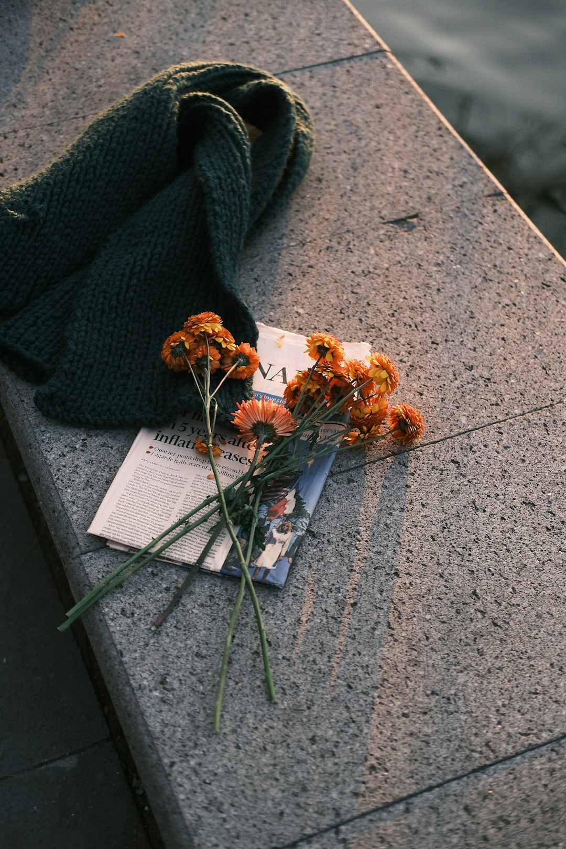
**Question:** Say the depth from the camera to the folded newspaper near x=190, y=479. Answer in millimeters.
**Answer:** 1032

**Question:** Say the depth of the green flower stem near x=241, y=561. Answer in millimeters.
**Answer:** 928

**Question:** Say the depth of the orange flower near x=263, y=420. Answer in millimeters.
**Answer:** 967

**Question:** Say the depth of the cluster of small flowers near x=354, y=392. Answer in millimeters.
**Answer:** 988

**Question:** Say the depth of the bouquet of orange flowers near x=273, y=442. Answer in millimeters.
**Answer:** 987

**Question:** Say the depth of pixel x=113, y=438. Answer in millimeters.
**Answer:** 1070

